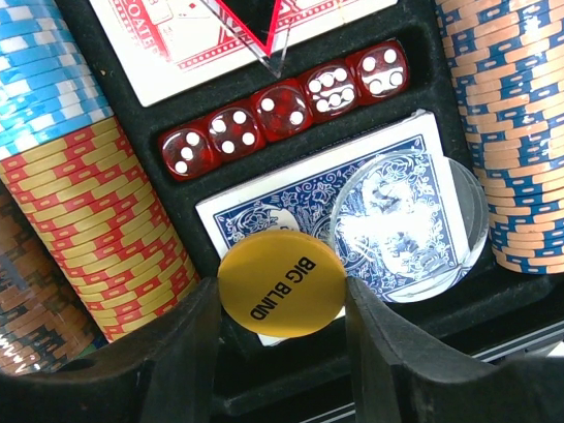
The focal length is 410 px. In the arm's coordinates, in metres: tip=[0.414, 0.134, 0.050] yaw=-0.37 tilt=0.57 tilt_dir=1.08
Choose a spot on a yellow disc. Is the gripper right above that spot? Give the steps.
Yellow disc: pixel (281, 277)
Spot straight below the gripper: (284, 287)
Offset right in the image ≈ -0.001 m
Offset up in the image ≈ 0.006 m
Image right, in the arm's axes = (cos(yaw), sin(yaw)) = (cos(-0.37), sin(-0.37)) = (0.932, -0.362)
Image up, in the arm's axes = (-sin(yaw), cos(yaw)) = (0.362, 0.932)
Move = offset right × image right + offset up × image up = -0.001 × (0.932, -0.362) + 0.006 × (0.362, 0.932) = (0.001, 0.006) m
Goal = tip + move = (0.414, 0.134) + (0.001, 0.006) = (0.415, 0.140) m
Length of the move = √(0.001² + 0.006²) = 0.006 m
Lined up (within 0.02 m)? 0.006 < 0.02, so yes
